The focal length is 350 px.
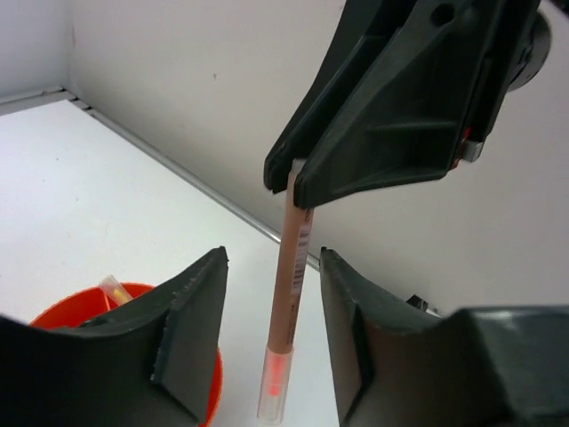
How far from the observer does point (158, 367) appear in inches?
2.86

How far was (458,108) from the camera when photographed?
5.64 inches

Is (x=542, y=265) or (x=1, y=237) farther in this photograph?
(x=542, y=265)

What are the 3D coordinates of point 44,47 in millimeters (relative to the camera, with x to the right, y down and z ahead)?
(-398, -272, 564)

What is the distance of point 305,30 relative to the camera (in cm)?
44.8

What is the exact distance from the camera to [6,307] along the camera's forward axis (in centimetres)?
33.2

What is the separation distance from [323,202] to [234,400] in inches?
12.41

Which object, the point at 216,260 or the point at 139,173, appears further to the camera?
the point at 139,173

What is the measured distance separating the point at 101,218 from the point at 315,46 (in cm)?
35.5

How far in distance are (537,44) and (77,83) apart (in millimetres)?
708

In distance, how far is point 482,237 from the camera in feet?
1.61

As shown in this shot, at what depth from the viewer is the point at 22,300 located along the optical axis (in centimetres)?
34.2

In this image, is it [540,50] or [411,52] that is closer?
[411,52]

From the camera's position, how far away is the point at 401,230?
533 millimetres

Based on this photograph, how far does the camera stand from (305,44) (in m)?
0.46

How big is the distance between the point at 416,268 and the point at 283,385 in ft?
1.49

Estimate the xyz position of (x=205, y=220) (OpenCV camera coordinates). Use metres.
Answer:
(-0.123, 0.009, 0.522)

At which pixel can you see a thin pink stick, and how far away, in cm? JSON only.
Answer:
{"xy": [286, 294], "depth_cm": 13.8}
